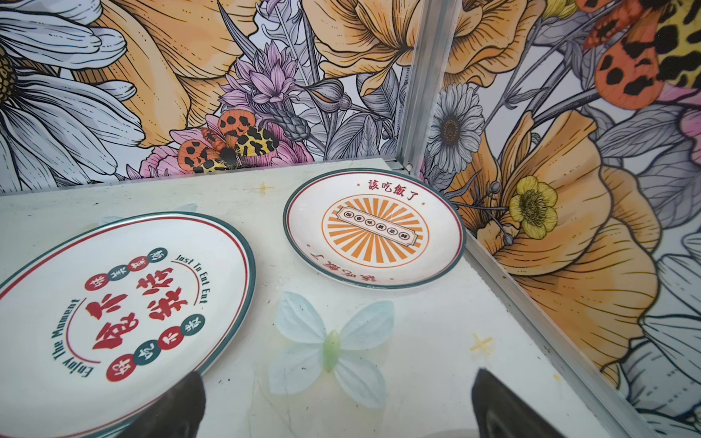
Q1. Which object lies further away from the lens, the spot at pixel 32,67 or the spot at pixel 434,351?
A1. Seen from the camera, of the spot at pixel 32,67 and the spot at pixel 434,351 the further one is the spot at pixel 32,67.

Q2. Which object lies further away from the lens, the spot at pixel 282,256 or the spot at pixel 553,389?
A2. Seen from the camera, of the spot at pixel 282,256 and the spot at pixel 553,389 the further one is the spot at pixel 282,256.

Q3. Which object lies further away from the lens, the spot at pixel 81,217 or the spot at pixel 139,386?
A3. Seen from the camera, of the spot at pixel 81,217 and the spot at pixel 139,386 the further one is the spot at pixel 81,217.

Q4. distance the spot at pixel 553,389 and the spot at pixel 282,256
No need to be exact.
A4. Measured point to point, the spot at pixel 553,389 and the spot at pixel 282,256 are 25 cm apart.

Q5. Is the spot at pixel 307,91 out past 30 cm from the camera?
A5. Yes

